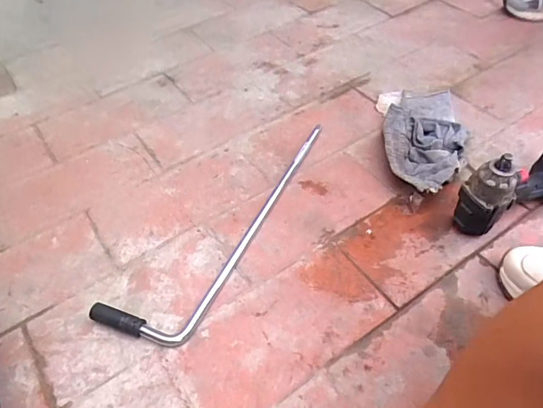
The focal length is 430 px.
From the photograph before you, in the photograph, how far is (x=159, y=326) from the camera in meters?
0.600

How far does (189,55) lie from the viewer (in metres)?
1.003

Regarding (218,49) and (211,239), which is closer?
(211,239)

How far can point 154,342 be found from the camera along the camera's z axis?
22.95 inches

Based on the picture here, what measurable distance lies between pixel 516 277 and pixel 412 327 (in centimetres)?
16.3

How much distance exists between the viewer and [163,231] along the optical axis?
27.91 inches

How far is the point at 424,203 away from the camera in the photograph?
2.331 ft

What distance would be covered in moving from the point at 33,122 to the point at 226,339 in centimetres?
65.3

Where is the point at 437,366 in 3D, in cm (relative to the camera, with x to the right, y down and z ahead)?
(21.7, 21.1, 55.6)

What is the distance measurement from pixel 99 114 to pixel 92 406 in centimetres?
59.0

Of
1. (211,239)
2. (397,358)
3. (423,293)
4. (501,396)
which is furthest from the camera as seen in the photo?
(211,239)

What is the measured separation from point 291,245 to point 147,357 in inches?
10.47

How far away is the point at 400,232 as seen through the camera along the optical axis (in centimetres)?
69.1

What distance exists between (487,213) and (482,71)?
514 mm

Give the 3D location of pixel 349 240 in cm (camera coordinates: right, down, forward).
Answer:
(12.6, 5.8, 68.7)

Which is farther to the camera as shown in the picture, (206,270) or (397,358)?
(206,270)

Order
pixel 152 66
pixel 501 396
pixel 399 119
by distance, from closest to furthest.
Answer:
1. pixel 501 396
2. pixel 399 119
3. pixel 152 66

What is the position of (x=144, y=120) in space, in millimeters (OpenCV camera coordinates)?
(-265, -175, 890)

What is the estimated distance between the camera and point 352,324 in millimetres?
595

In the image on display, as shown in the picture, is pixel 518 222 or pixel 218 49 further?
pixel 218 49

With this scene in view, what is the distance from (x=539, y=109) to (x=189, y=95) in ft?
2.406

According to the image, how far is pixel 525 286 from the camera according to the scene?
591 mm

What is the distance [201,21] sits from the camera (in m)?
1.122
